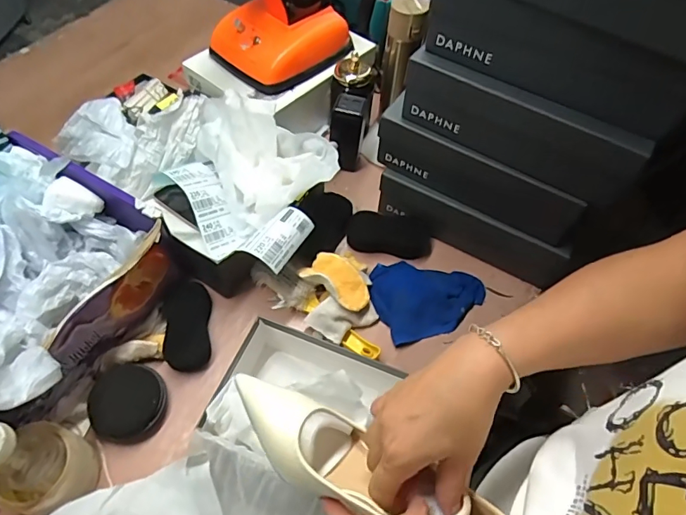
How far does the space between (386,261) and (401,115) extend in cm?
23.3

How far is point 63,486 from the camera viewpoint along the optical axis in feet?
1.620

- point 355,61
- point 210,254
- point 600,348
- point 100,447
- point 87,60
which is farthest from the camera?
point 87,60

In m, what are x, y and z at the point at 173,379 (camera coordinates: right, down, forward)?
(-0.228, 0.164, 0.628)

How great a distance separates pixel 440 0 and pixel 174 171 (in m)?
0.431

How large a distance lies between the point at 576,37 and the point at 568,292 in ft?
0.929

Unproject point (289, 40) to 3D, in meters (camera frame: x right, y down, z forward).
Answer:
(-0.089, -0.362, 0.769)

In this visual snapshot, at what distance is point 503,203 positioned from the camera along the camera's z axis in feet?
2.126

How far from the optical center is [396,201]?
750mm

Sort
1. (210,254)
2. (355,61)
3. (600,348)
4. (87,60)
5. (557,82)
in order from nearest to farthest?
(600,348) < (557,82) < (210,254) < (355,61) < (87,60)

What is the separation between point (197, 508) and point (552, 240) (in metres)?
0.546

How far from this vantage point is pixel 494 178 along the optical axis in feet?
2.059

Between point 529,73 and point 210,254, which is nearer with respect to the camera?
point 529,73

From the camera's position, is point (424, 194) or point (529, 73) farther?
point (424, 194)

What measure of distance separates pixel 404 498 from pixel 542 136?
0.405 metres

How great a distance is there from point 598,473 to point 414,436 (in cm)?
11.2

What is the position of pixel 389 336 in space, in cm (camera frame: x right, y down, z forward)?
(6.8, 11.4, 67.8)

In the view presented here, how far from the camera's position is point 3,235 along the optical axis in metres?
0.557

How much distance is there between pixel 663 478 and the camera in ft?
0.728

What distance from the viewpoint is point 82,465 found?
0.514 meters

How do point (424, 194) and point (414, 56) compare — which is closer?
point (414, 56)

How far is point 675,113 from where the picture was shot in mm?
480

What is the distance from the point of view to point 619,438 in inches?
10.59
